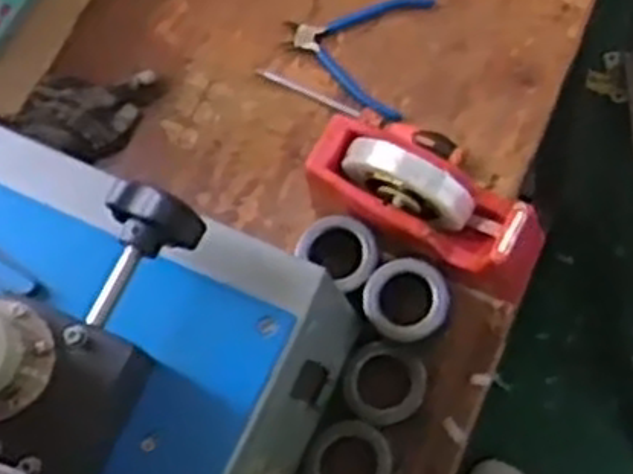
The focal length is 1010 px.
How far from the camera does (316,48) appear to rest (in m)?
0.97

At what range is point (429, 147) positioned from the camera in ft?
2.96

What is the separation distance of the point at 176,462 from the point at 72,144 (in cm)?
37.7

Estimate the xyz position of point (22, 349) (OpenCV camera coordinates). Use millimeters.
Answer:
(-166, 63, 615)

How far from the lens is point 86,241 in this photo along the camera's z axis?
0.73 meters

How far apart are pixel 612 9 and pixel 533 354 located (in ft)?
1.84

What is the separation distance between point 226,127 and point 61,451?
0.40 metres

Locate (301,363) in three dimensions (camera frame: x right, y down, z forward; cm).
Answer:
(-0.9, 8.9, 74.3)

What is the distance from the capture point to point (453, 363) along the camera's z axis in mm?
875

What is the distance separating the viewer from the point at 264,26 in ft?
3.29

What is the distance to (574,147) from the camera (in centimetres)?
154.2

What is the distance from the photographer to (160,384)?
0.70 meters

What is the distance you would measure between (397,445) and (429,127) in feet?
0.95

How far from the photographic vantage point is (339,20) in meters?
0.99

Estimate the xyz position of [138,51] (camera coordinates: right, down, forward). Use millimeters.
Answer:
(-172, -183, 1009)

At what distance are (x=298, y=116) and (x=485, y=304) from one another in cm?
25.2

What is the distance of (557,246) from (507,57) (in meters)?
0.73

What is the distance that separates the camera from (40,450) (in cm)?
65.5
